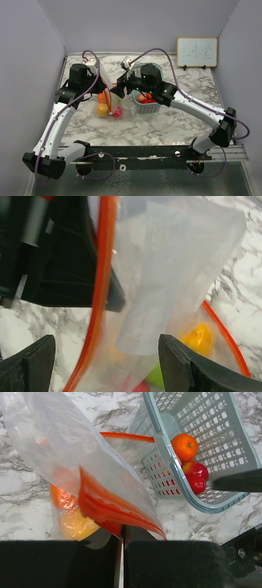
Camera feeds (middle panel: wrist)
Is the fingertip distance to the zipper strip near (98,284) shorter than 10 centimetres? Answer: Yes
